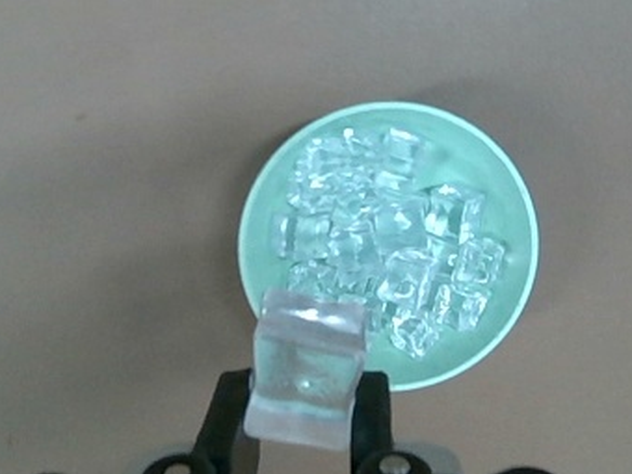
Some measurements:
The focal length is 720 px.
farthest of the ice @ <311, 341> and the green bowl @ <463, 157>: The green bowl.
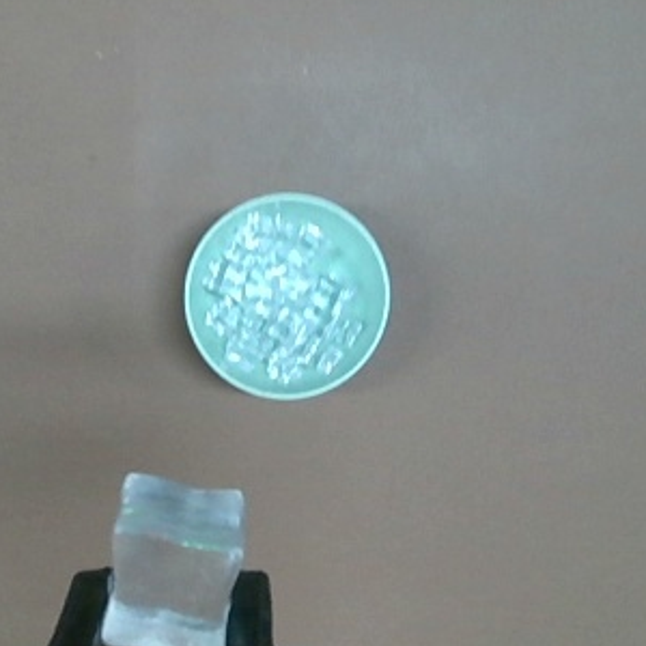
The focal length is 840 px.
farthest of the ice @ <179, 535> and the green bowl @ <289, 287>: The green bowl.
